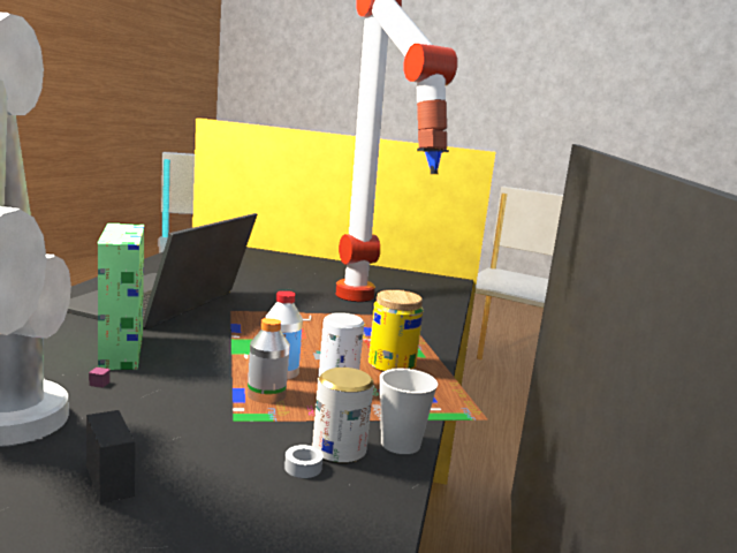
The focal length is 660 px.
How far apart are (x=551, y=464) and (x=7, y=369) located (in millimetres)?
985

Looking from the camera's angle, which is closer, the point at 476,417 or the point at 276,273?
the point at 476,417

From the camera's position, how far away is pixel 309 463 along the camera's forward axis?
830 mm

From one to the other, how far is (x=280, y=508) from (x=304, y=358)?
1.522 ft

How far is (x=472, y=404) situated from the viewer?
1093 mm

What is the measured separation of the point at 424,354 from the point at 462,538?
815mm

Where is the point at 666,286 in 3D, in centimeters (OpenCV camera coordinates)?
(30.8, 1.0, 68.1)

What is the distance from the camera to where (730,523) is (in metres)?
0.442

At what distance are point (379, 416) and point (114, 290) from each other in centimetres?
46.6

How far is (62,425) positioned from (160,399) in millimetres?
146

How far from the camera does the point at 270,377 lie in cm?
101.2

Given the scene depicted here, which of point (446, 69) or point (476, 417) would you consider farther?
point (446, 69)

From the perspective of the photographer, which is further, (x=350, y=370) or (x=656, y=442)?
(x=350, y=370)

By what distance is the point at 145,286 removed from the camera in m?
1.511

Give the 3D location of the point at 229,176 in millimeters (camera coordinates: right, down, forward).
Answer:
(-426, -306, 2021)

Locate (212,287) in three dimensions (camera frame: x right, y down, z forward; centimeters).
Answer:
(-34.7, 2.4, 146.2)

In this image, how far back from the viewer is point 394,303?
3.780ft

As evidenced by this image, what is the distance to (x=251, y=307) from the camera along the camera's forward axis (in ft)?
4.856

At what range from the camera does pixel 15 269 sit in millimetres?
558

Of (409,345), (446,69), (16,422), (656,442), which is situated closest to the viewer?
(656,442)

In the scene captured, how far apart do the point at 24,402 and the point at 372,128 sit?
95.5cm

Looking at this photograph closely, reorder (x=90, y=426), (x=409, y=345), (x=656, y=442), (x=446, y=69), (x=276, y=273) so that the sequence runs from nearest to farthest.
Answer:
(x=656, y=442) < (x=90, y=426) < (x=409, y=345) < (x=446, y=69) < (x=276, y=273)

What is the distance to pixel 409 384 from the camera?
0.956 metres
